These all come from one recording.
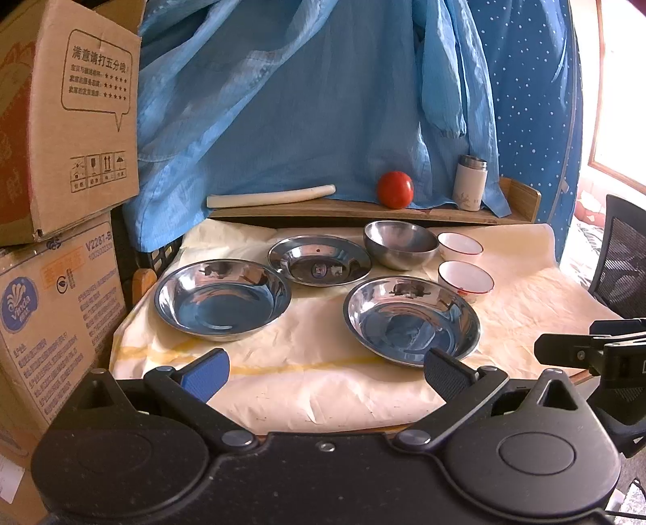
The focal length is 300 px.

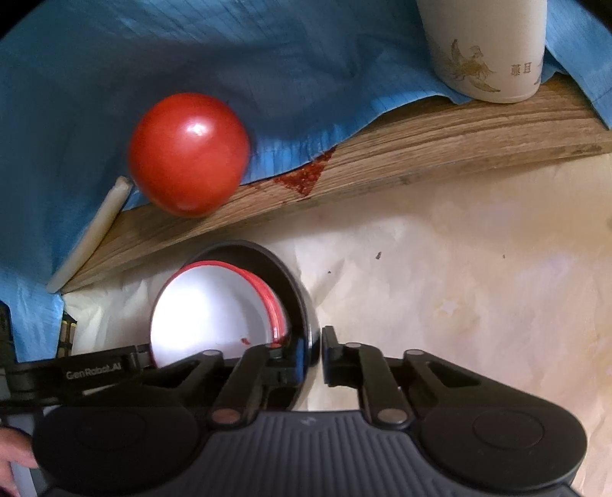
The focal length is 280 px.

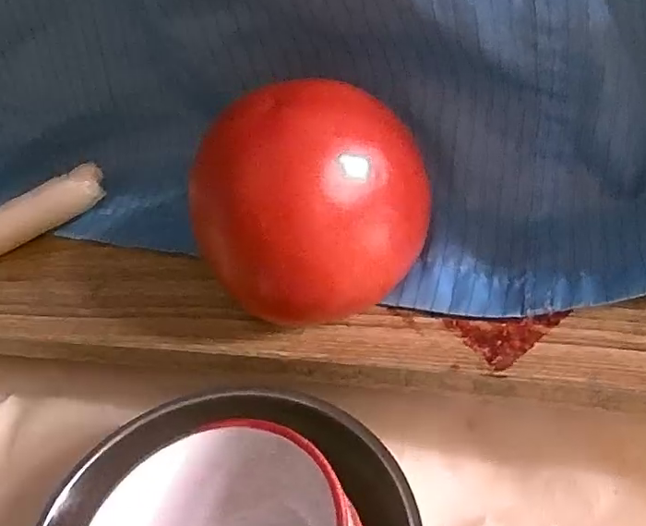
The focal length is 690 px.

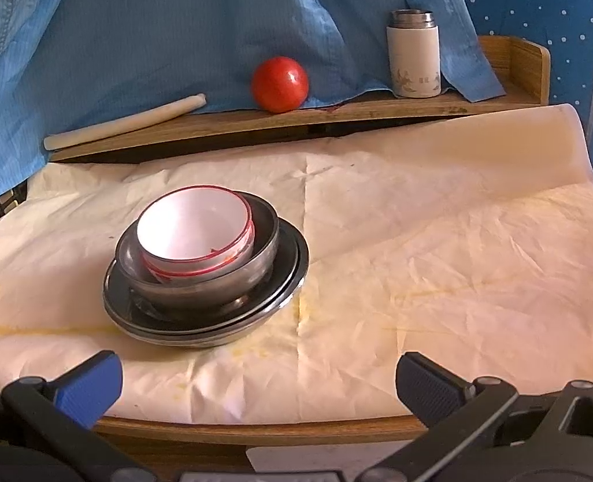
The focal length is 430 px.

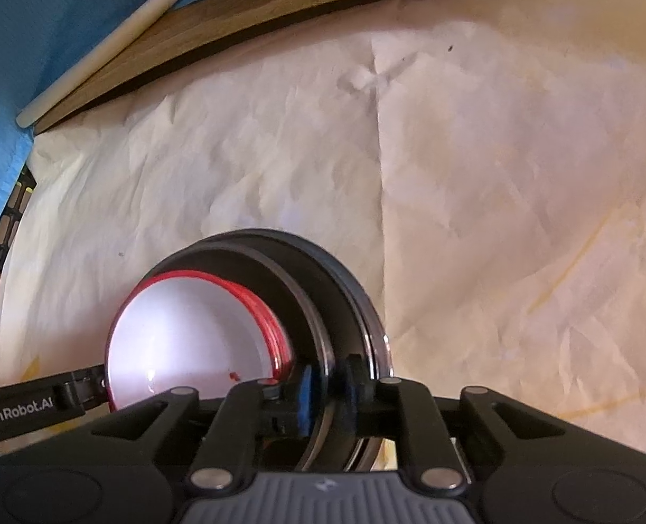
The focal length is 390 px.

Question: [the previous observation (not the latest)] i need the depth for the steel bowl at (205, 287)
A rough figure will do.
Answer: 28 centimeters

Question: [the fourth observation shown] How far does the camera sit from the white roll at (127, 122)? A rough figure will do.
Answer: 54 centimeters

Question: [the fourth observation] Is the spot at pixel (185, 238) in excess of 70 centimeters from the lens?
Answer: no

